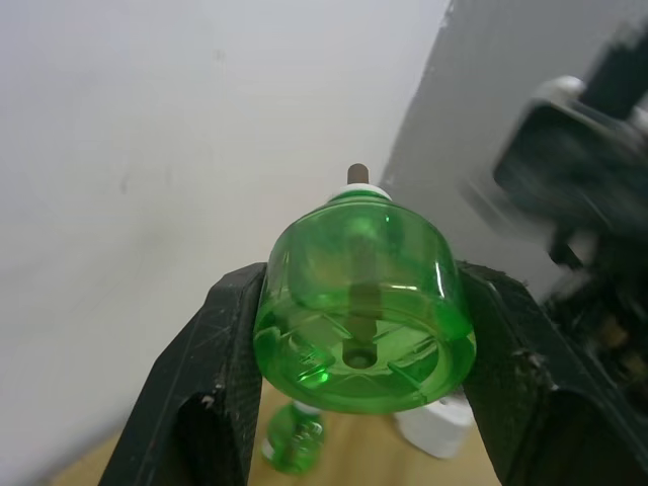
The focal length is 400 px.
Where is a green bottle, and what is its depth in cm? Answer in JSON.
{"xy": [362, 328], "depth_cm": 7.4}
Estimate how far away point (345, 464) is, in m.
0.301
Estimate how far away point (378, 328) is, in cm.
7.4
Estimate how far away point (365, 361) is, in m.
0.079
